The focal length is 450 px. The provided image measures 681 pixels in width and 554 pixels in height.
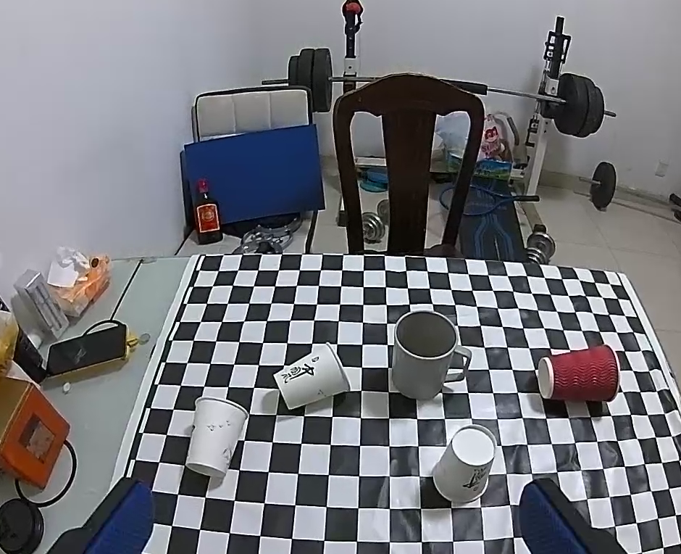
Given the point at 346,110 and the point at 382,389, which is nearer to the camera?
the point at 382,389

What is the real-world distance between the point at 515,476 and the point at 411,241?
90.8 cm

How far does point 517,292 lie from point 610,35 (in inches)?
81.76

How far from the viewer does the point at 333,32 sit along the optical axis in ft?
6.681

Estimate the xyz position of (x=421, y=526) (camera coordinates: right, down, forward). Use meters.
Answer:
(0.098, 0.290, 0.458)

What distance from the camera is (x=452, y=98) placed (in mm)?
1142

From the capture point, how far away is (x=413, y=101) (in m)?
1.146

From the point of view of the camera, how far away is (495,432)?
55.3 centimetres

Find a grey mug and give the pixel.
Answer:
(426, 354)

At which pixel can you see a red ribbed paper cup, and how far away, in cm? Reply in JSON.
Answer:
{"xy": [579, 372], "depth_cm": 54.7}

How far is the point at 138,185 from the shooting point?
3.597 feet

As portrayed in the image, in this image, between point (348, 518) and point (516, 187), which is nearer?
point (348, 518)

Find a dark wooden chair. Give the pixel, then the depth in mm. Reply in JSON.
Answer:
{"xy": [406, 164], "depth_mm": 1220}

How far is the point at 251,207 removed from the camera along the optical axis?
4.686 feet

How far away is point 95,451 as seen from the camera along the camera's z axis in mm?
539

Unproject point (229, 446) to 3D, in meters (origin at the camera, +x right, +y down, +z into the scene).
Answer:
(-0.138, 0.206, 0.508)

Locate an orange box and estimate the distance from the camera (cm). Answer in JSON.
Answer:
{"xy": [18, 431], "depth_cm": 44.9}

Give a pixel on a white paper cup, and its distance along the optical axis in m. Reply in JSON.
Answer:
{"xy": [214, 436], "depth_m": 0.497}

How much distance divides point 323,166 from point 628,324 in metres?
2.050

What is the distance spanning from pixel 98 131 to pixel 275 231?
0.668 meters

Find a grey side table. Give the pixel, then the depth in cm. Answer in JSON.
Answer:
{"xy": [90, 425], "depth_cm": 57.3}

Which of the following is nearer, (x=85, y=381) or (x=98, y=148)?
(x=85, y=381)

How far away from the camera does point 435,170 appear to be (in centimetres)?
225.3
